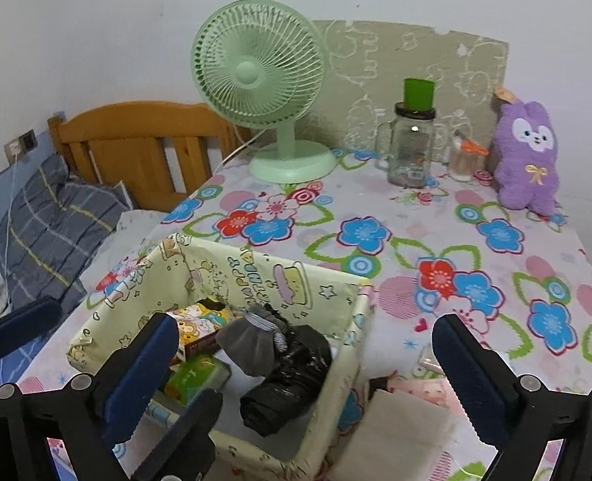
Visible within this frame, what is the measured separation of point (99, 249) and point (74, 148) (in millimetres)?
558

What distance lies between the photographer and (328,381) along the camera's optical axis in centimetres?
17.1

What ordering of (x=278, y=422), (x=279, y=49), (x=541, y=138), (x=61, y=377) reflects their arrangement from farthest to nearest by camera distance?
1. (x=541, y=138)
2. (x=279, y=49)
3. (x=61, y=377)
4. (x=278, y=422)

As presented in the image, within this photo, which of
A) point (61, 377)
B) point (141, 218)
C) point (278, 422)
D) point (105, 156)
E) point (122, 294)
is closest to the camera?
point (278, 422)

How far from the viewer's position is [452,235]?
1.338ft

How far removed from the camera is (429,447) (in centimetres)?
17.8

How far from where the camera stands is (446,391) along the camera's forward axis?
0.751 feet

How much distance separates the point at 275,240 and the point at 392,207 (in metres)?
0.194

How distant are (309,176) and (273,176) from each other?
66mm

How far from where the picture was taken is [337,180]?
0.551m

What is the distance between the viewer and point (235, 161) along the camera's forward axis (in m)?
0.646

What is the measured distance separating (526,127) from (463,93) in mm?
147

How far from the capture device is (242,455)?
0.437ft

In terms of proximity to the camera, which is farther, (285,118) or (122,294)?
(285,118)

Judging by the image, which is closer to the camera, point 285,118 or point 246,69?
point 246,69

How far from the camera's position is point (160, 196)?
93.7 centimetres

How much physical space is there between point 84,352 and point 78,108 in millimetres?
1107

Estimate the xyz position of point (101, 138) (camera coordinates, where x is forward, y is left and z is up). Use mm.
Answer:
(866, 672, 341)

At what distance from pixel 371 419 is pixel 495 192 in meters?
0.485

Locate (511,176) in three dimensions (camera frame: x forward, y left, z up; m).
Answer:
(0.434, -0.374, 0.107)

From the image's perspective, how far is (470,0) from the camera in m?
0.373

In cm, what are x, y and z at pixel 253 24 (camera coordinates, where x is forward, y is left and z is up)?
(35.4, 6.2, 30.0)

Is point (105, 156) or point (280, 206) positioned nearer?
point (280, 206)
